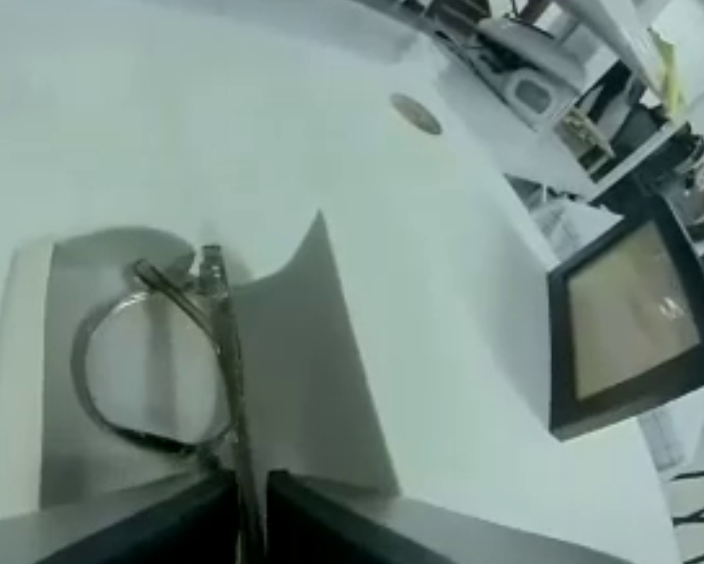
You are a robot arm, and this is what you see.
Now find how far the surface at (599, 122) is from the surface at (239, 166).
Options: 62.1 inches | 274.0 inches | 130.4 inches
Answer: 130.4 inches
Which one's nearer, the surface at (550, 345) or the surface at (239, 166)?
Options: the surface at (550, 345) | the surface at (239, 166)
Answer: the surface at (239, 166)
I'm trying to figure out if the surface at (490, 177) or the surface at (599, 122) is closer to the camera. Which?
Options: the surface at (490, 177) | the surface at (599, 122)
Answer: the surface at (490, 177)
Find the depth of the surface at (477, 407).
Options: 32.2 inches | 15.9 inches | 7.8 inches | 65.4 inches
Answer: 7.8 inches
